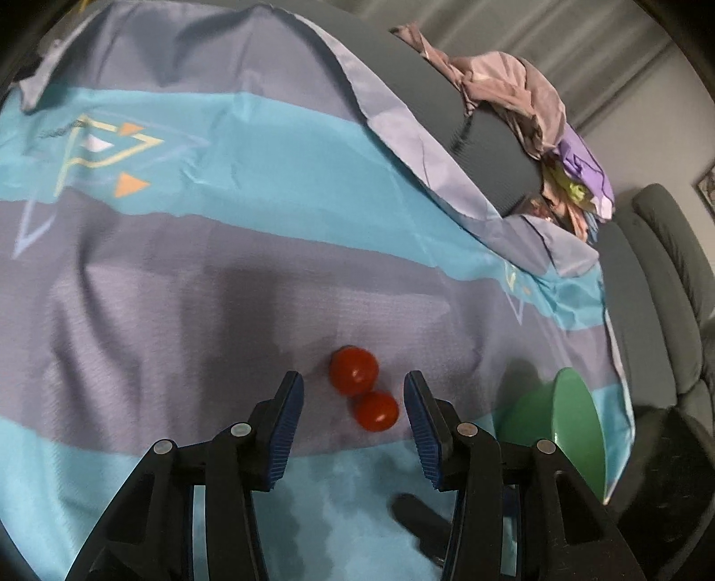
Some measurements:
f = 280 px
**Question:** I need the width of the dark red tomato at 353,366.
**Answer:** Roughly 3.0 cm.

**Question:** Let me check the distance from the green bowl at 557,412 to the dark red tomato at 353,366.
**Answer:** It comes to 17.4 cm.

**Question:** Find the depth of the dark red tomato at 353,366.
**Answer:** It's 16.6 cm away.

